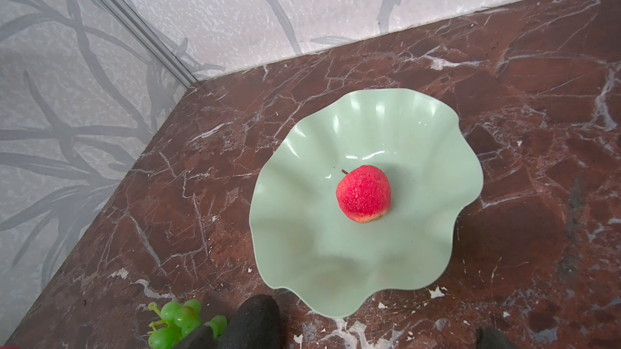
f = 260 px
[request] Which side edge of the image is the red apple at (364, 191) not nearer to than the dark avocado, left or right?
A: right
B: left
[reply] B: left
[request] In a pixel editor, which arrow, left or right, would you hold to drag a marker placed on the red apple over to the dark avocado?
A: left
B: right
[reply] A: left
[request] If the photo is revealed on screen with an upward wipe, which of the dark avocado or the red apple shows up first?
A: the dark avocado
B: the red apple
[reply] A: the dark avocado
